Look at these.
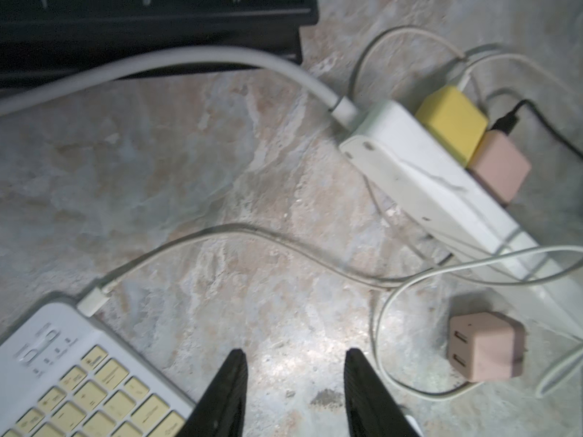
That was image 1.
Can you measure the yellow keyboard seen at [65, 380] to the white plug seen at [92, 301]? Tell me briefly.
~0.051 m
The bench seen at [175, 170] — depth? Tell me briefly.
Depth: 0.161 m.
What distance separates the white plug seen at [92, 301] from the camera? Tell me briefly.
About 0.154 m.
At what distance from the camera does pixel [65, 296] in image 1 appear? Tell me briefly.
Maybe 0.156 m.
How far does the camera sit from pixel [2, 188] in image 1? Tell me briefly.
Looks like 0.147 m.
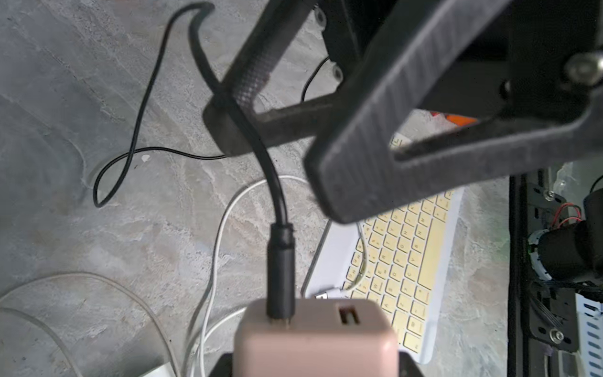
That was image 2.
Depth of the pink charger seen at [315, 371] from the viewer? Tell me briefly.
Maybe 0.082 m.
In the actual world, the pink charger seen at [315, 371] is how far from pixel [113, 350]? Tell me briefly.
Estimated: 0.281 m.
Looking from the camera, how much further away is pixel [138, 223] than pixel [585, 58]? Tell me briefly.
0.262 m behind.
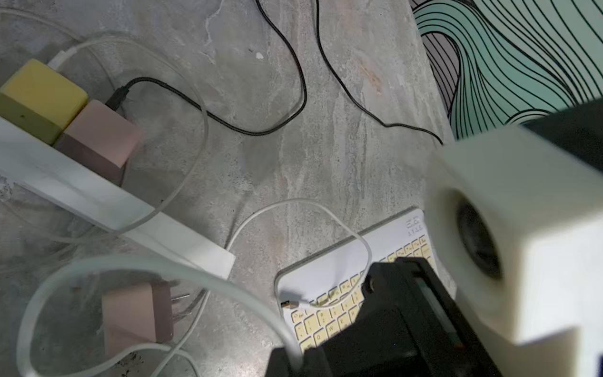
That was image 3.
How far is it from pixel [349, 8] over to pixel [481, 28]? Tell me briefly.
Best guess: 0.241 m.
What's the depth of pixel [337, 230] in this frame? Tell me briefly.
Close to 0.371 m.
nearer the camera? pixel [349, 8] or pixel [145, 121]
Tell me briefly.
The closer one is pixel [145, 121].
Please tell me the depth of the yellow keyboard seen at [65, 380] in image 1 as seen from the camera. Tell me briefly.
The yellow keyboard seen at [65, 380] in image 1 sits about 0.155 m away.
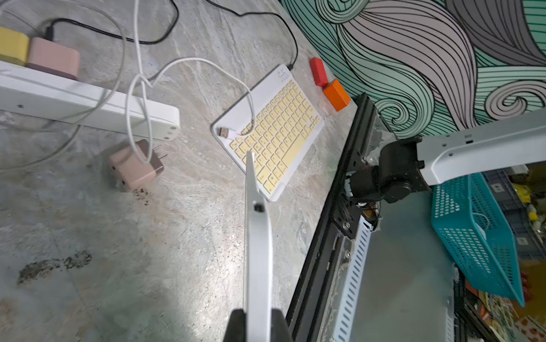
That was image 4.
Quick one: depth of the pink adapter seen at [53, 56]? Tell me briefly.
Estimated at 0.244 m.
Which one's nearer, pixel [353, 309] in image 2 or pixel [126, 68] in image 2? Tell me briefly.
Pixel [353, 309] in image 2 is closer to the camera.
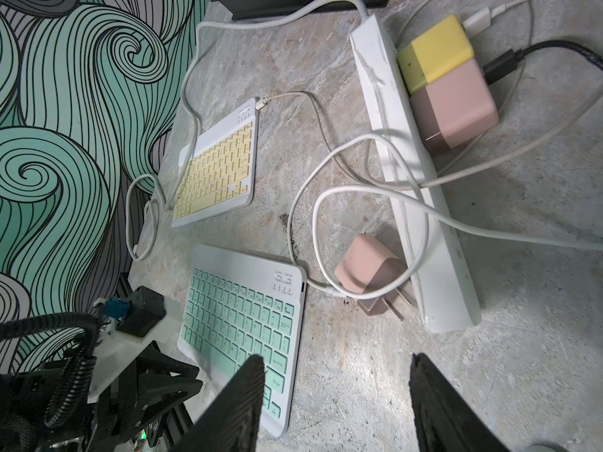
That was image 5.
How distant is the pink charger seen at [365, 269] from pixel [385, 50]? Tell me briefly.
Approximately 0.149 m.
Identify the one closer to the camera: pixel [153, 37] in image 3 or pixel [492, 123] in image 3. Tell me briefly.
Pixel [153, 37] in image 3 is the nearer one.
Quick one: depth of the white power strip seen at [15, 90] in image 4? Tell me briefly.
It's 0.205 m away.
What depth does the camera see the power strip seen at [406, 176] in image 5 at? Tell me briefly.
It's about 0.150 m away.
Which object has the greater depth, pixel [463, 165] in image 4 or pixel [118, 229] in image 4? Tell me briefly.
Pixel [463, 165] in image 4 is the farther one.
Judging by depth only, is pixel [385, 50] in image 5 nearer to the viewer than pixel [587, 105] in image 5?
No.
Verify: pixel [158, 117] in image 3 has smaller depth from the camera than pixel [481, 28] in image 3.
Yes.
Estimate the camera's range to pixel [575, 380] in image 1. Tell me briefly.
It's about 0.226 m away.
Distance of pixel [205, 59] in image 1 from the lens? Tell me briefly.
About 0.143 m.
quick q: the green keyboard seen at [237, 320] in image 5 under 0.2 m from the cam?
No.
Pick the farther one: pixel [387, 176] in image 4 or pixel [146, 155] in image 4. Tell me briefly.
My answer is pixel [387, 176] in image 4.
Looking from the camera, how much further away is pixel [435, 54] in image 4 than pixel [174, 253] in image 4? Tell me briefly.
0.330 m, approximately.
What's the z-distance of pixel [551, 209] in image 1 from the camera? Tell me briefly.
Somewhere near 0.208 m.
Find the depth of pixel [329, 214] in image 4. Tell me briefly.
Looks like 0.488 m.
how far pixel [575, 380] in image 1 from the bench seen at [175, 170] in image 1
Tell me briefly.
Roughly 0.390 m.
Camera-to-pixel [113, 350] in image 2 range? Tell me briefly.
0.288 m.
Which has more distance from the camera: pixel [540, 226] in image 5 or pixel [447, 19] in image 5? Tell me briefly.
Pixel [447, 19] in image 5, I'd say.
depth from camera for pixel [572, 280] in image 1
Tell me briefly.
Roughly 0.164 m from the viewpoint.
